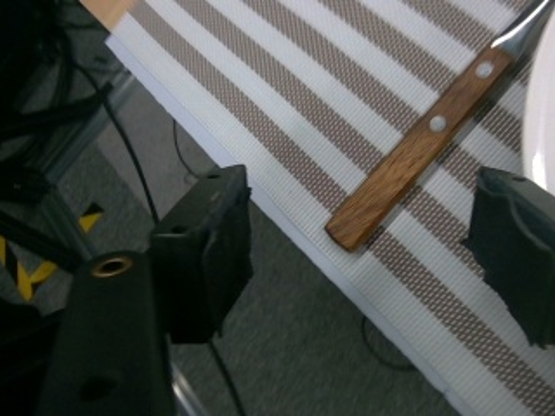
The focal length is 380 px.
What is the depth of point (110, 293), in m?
0.064
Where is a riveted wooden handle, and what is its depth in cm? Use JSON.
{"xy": [358, 215], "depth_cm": 15.4}
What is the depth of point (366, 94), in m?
0.168
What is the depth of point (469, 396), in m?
0.136
